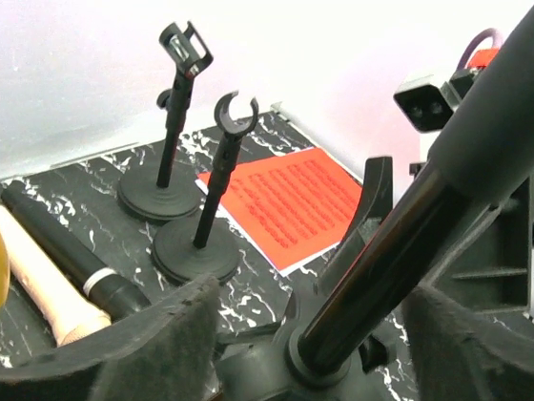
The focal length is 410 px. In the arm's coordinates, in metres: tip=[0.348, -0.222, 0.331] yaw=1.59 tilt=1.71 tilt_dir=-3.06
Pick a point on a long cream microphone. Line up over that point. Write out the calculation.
Long cream microphone: pixel (74, 317)
Where the gripper would land: (283, 321)
Gap right in the image: about -0.124 m
Gap up in the image: about 0.130 m
Image right, in the arm's axes = (cos(yaw), sin(yaw)) = (cos(1.59), sin(1.59)) = (-0.019, 1.000)
Image up, in the arm's axes = (-sin(yaw), cos(yaw)) = (-1.000, -0.019)
Move = gap right * image right + gap up * image up = -0.124 * (-0.019, 1.000) + 0.130 * (-1.000, -0.019) = (-0.128, -0.126) m
Target = tip + move = (0.348, -0.222) + (-0.128, -0.126) = (0.220, -0.348) m
Distance to move = sqrt((-0.128)^2 + (-0.126)^2) = 0.180 m
Lined up already (within 0.02 m)? 0.180 >= 0.02, so no
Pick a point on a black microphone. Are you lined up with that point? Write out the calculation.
Black microphone: pixel (111, 291)
Where the gripper would land: (283, 321)
Gap right in the image: about -0.105 m
Gap up in the image: about 0.171 m
Image right, in the arm's axes = (cos(yaw), sin(yaw)) = (cos(1.59), sin(1.59)) = (-0.019, 1.000)
Image up, in the arm's axes = (-sin(yaw), cos(yaw)) = (-1.000, -0.019)
Move = gap right * image right + gap up * image up = -0.105 * (-0.019, 1.000) + 0.171 * (-1.000, -0.019) = (-0.169, -0.108) m
Target = tip + move = (0.348, -0.222) + (-0.169, -0.108) = (0.179, -0.330) m
Distance to move = sqrt((-0.169)^2 + (-0.108)^2) = 0.201 m
Lined up (within 0.02 m)? 0.201 >= 0.02, so no
